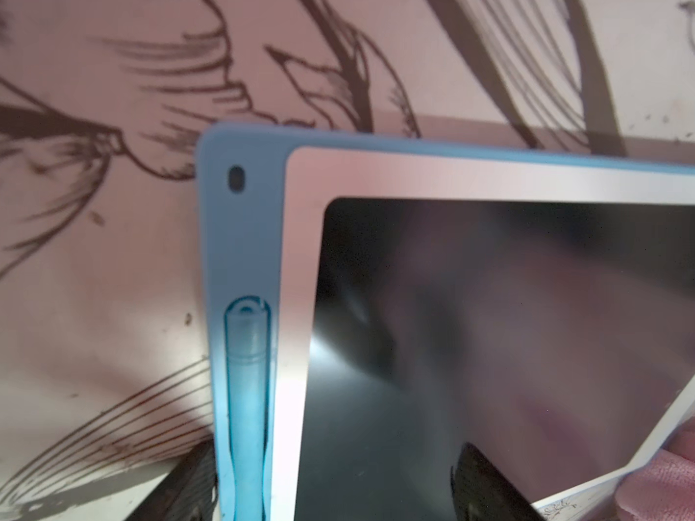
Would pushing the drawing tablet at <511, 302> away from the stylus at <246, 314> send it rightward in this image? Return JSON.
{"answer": "yes"}

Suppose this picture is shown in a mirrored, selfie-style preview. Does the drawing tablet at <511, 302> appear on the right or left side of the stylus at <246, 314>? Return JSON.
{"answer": "left"}

